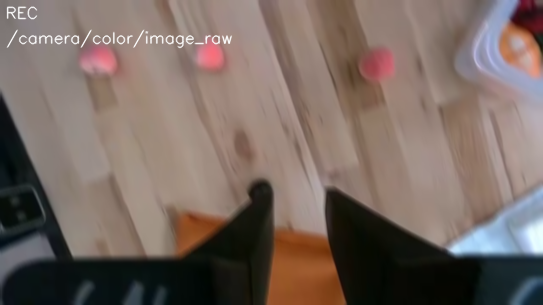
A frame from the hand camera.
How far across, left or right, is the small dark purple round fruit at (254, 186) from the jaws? Left 3.5 centimeters
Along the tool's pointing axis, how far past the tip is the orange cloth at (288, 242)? Approx. 15.3 centimeters
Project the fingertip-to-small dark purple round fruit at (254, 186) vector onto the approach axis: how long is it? Approx. 17.3 centimeters
